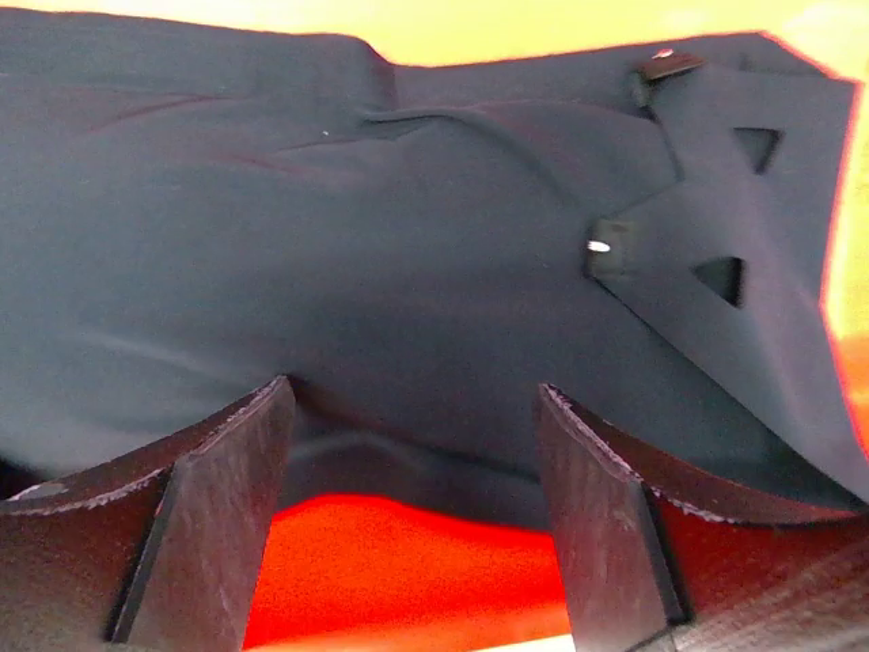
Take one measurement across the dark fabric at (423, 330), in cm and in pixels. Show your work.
Physical size ~ 13.5 cm
Edge pixels: (414, 503), (437, 69)
Size in pixels = sqrt((437 - 414)**2 + (503 - 69)**2) = 435 px
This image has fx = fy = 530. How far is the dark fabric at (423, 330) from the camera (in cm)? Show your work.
Depth = focal length * physical size / size in pixels = 530 * 13.5 / 435 = 16.4 cm
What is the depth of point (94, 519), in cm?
6.4
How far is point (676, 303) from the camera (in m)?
0.166
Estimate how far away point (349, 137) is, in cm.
16.1
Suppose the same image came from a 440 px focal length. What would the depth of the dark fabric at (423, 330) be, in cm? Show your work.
Depth = focal length * physical size / size in pixels = 440 * 13.5 / 435 = 13.7 cm
